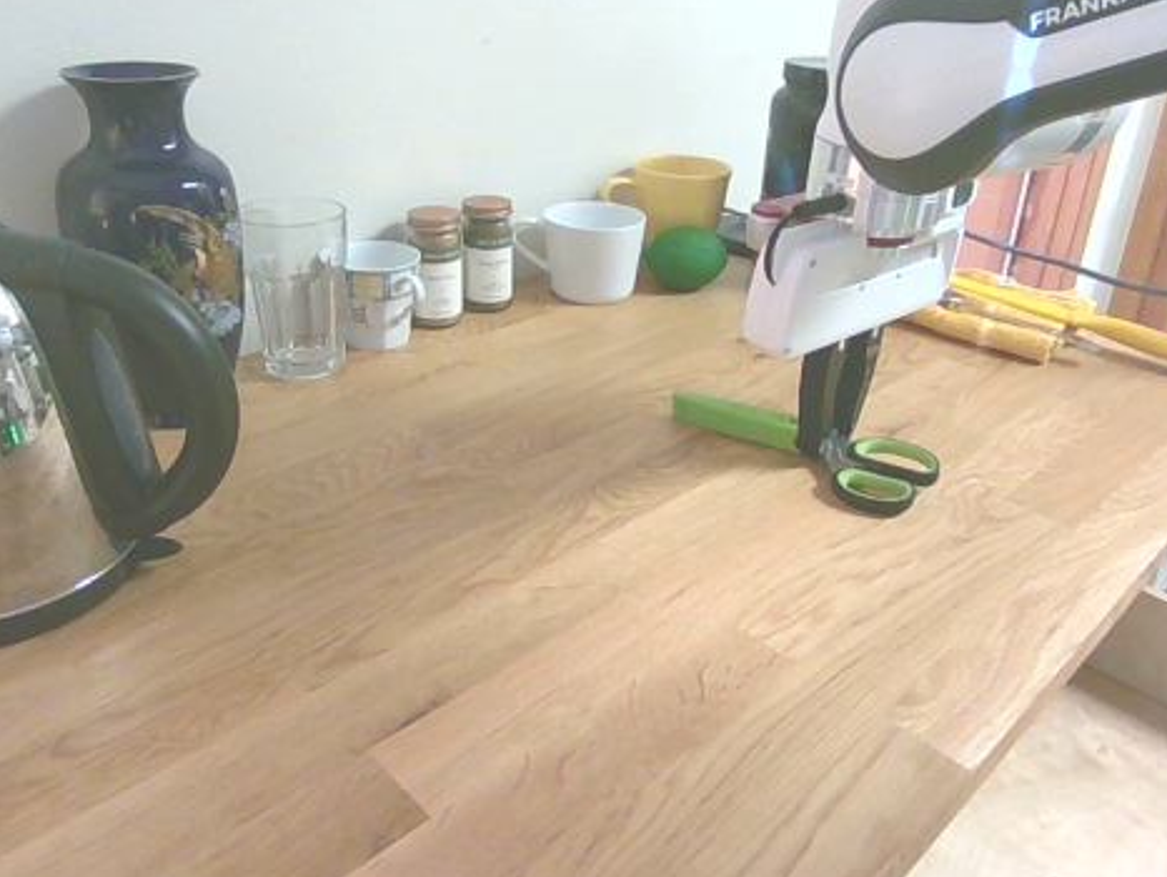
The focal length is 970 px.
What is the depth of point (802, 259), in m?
0.578
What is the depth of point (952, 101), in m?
0.443
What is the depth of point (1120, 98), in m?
0.407
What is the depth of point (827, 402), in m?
0.675
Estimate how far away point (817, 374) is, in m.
0.671
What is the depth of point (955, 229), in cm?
68.1
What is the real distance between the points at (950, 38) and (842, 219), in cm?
17.6
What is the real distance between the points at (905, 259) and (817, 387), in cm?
10.6
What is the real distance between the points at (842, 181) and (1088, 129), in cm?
14.1
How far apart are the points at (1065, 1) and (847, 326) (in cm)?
26.8
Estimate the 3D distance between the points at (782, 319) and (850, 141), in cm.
12.9
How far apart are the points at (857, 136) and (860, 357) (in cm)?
23.3
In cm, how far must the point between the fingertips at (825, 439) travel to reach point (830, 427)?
2.7
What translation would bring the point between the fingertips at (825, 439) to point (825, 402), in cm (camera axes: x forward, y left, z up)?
-3.7, 0.9, 2.9
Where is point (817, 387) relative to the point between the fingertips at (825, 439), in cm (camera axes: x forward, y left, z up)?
-3.7, 1.4, 4.0
